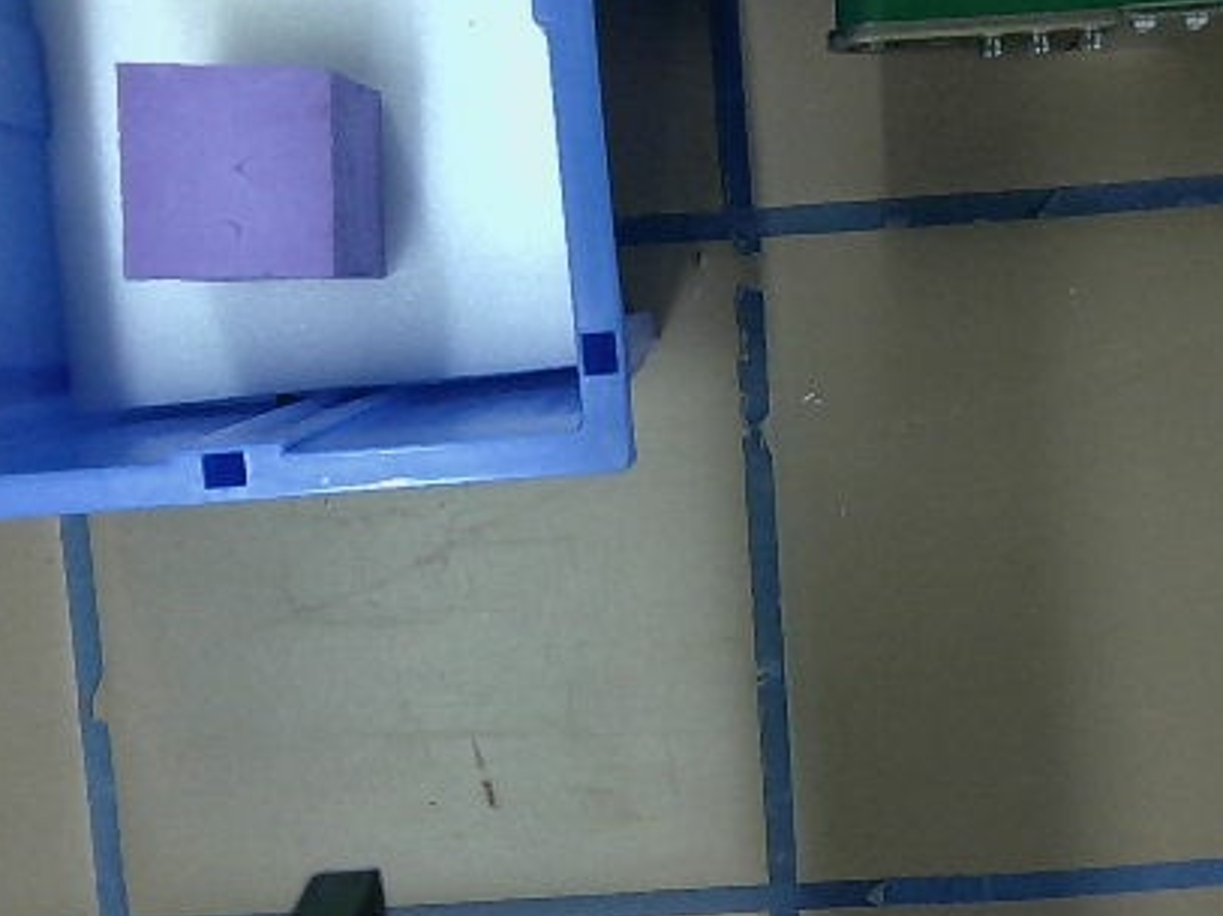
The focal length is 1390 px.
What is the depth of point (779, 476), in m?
0.48
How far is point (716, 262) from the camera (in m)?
0.47
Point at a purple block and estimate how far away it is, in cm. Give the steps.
Location: (253, 172)
Endpoints: (121, 172), (380, 172)
Size in pixels = 380 - 121 = 259 px
Actual size ≈ 7.4 cm
Depth = focal length * actual size / size in pixels = 1390 * 7.4 / 259 = 39.7 cm
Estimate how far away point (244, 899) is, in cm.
49.9
